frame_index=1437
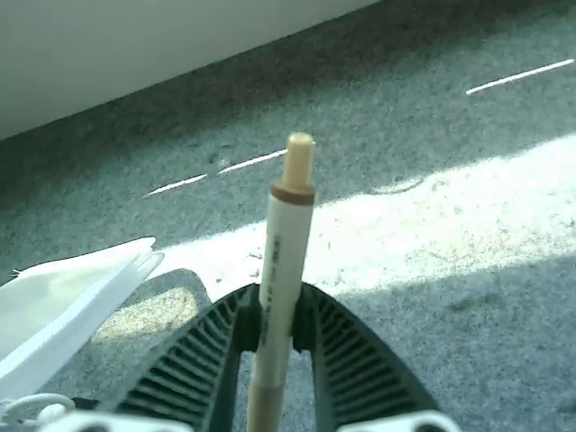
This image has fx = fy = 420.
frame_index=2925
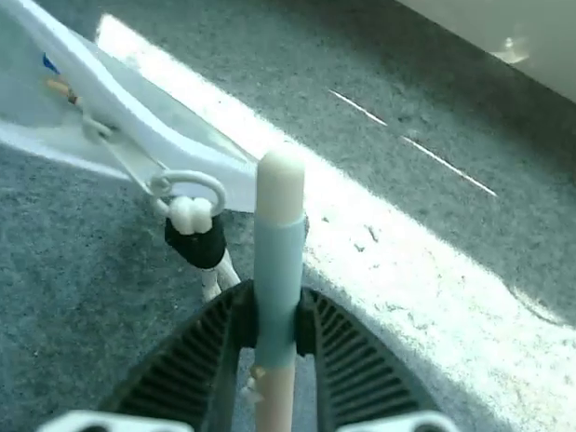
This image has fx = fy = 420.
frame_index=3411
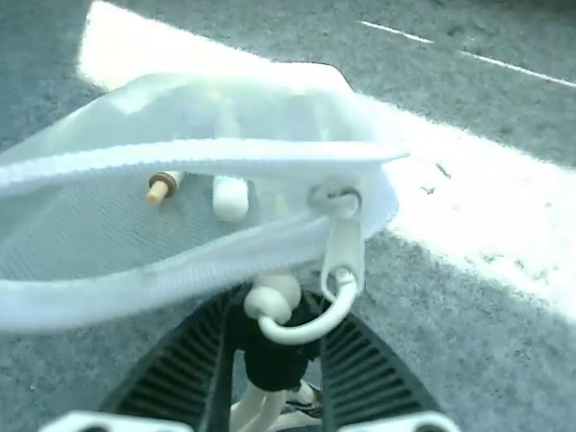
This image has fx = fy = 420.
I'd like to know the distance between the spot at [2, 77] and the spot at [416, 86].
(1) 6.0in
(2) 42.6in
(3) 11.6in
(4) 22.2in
(3) 11.6in
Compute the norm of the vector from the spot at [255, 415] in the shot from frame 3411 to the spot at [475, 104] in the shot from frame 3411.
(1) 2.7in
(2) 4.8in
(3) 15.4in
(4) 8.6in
(4) 8.6in
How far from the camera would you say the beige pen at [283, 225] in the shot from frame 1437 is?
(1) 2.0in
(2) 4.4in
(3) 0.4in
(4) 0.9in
(2) 4.4in
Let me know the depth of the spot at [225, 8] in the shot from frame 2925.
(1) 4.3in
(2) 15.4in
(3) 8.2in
(2) 15.4in
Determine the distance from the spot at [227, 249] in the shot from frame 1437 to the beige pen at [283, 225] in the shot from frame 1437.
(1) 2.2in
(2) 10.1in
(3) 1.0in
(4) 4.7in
(2) 10.1in
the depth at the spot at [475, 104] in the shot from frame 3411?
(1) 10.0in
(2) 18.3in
(1) 10.0in
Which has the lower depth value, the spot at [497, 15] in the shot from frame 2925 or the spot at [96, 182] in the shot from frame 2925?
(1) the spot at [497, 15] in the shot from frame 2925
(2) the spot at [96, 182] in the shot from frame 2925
(2) the spot at [96, 182] in the shot from frame 2925
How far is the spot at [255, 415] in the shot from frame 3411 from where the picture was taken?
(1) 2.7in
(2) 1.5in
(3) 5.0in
(3) 5.0in
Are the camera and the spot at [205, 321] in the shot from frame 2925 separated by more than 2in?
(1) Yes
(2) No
(1) Yes
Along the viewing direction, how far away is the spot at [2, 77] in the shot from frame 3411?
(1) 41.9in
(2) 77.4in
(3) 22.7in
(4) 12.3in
(4) 12.3in
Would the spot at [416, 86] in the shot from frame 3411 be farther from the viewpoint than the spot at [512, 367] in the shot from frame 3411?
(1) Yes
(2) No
(1) Yes
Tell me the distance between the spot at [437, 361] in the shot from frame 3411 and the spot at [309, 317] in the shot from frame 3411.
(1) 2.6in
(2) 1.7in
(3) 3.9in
(3) 3.9in
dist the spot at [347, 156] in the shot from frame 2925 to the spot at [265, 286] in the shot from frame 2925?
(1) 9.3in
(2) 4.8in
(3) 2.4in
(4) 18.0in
(1) 9.3in
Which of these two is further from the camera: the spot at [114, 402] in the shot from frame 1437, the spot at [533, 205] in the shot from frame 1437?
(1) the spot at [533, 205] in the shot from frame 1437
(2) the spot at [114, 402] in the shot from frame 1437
(1) the spot at [533, 205] in the shot from frame 1437
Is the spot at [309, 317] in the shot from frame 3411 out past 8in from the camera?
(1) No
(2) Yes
(1) No
